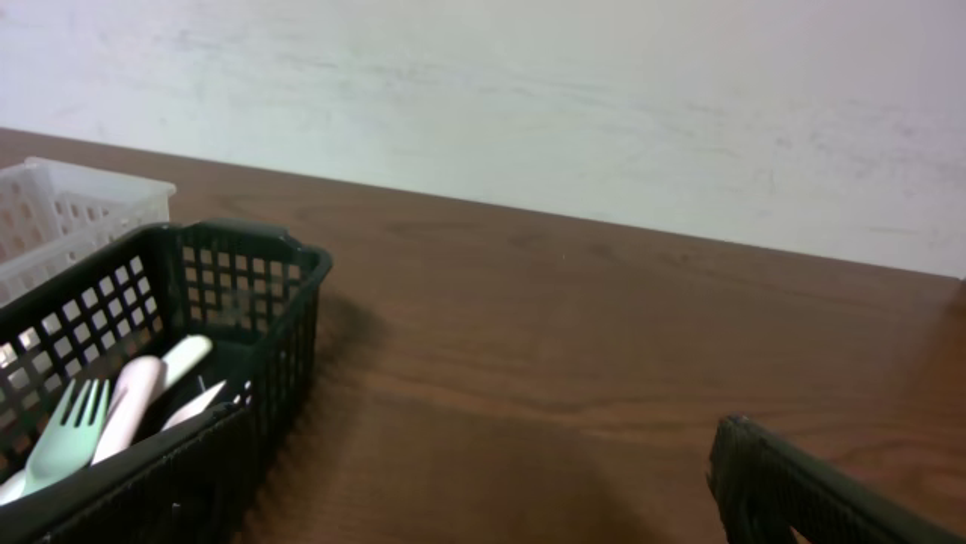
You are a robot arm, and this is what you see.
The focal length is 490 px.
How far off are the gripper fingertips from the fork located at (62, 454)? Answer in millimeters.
262 mm.
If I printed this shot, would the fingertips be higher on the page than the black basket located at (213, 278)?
No.
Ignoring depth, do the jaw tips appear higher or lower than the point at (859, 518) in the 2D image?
Higher.
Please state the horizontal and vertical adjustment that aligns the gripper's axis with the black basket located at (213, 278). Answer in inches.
Left 7.0 in and down 2.8 in.
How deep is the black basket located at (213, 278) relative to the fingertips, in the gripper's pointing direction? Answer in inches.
8.7 in.
